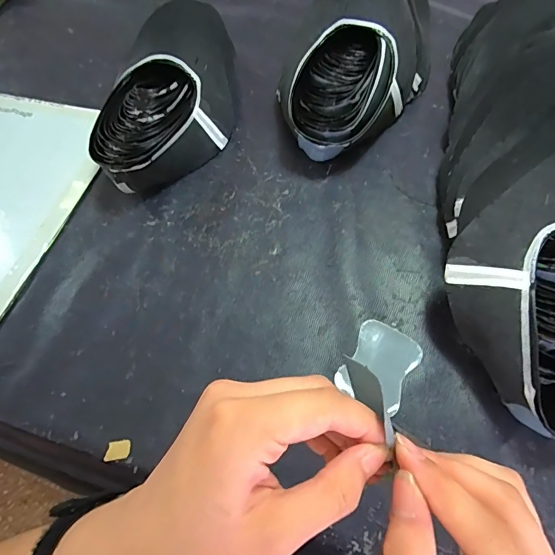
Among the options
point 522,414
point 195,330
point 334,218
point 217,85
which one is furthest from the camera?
point 217,85

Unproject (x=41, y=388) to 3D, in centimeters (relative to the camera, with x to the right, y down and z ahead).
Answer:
(-21.9, 10.3, 37.6)

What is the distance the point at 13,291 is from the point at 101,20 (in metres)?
0.50

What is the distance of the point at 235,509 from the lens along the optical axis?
144 mm

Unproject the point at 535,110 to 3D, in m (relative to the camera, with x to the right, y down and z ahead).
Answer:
(0.226, -0.146, 0.344)

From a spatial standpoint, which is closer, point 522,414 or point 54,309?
point 522,414

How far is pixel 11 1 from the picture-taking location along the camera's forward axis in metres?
0.69

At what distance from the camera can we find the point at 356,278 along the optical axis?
40.5cm

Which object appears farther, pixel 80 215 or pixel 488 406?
pixel 80 215

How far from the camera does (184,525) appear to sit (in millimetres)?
145

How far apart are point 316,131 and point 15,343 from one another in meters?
0.38

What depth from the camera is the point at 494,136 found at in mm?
367

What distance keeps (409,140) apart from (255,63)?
26.0 cm

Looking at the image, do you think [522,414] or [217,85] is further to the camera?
[217,85]

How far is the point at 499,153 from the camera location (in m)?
0.36

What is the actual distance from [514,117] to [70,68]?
0.61m

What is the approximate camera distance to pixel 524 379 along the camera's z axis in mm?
298

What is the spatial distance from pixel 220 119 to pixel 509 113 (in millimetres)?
315

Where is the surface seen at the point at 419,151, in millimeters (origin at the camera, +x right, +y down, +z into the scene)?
(174, -155, 485)

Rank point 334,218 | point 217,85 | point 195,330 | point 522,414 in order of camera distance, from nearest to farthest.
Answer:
point 522,414
point 195,330
point 334,218
point 217,85

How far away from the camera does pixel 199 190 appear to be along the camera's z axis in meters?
0.47

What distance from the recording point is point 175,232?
447 millimetres

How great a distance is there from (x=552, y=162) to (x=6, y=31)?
2.670ft
